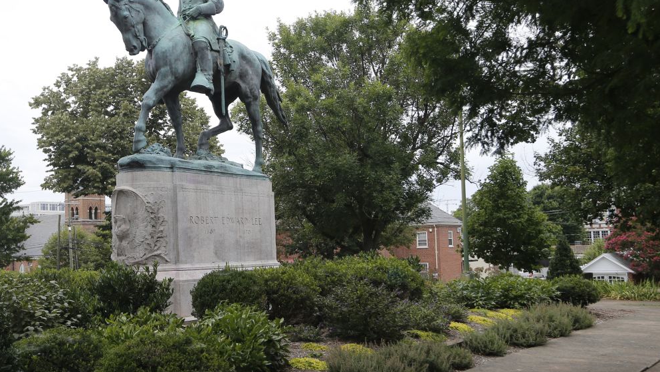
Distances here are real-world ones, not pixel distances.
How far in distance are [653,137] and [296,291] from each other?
5.94 m

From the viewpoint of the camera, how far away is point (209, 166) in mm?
11850

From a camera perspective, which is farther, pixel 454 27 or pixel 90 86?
pixel 90 86

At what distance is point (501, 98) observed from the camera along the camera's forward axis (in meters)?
6.69

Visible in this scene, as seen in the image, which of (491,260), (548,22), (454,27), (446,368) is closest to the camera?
(548,22)

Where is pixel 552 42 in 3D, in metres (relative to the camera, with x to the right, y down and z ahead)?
(2.43, -1.57, 6.75)

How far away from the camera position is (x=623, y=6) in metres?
3.74

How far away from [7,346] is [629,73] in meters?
5.81

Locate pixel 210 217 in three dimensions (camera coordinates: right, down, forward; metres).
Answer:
(-2.28, 0.61, 11.65)

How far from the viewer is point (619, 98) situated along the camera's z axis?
583cm

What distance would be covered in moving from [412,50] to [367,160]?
68.5 ft

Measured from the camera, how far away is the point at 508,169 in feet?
86.3

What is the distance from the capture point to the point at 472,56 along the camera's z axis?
6695 millimetres

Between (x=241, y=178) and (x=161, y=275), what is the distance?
281cm

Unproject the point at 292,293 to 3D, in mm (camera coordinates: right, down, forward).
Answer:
(-617, 1767, 10145)

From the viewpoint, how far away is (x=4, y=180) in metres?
41.2

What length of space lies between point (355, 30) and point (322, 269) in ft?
74.0

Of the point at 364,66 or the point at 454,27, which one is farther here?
the point at 364,66

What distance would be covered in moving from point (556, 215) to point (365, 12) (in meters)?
72.4

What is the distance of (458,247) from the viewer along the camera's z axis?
90.7 ft

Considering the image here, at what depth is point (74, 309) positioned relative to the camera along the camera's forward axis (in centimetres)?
797

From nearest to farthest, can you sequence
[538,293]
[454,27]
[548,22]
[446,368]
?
[548,22]
[454,27]
[446,368]
[538,293]

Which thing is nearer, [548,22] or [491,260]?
[548,22]
